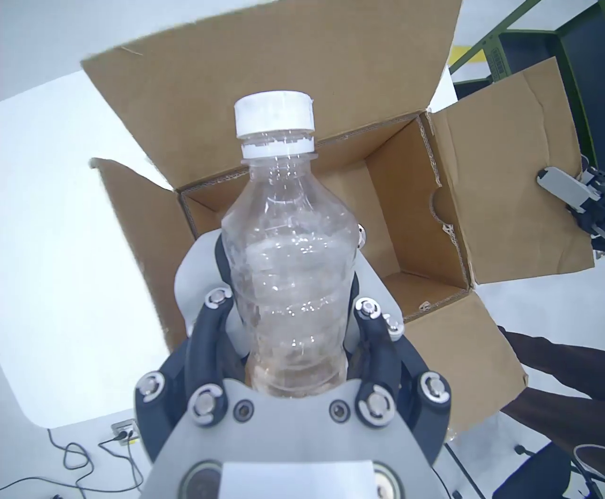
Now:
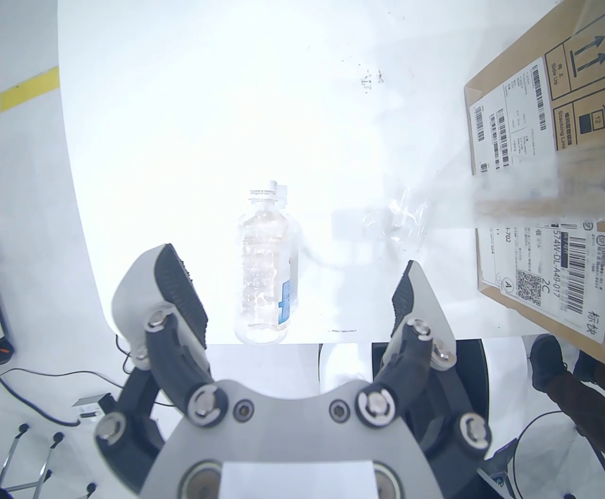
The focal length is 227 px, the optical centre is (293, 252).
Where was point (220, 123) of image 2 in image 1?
[81, 253]
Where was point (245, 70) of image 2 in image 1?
[92, 216]
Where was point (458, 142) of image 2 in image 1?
hidden
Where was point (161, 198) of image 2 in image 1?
[47, 313]
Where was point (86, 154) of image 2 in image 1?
out of view
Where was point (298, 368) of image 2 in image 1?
hidden
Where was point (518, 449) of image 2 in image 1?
hidden
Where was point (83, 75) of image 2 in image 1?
out of view
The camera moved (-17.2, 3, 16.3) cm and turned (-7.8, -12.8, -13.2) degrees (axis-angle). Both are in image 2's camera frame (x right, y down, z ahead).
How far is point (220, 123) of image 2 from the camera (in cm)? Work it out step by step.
Match in image 1: (81, 253)
Lens distortion: too large to triangulate
Depth ≈ 26.9 cm
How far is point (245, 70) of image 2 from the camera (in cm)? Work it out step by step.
Match in image 1: (92, 216)
Lens distortion: too large to triangulate
Depth ≈ 25.5 cm
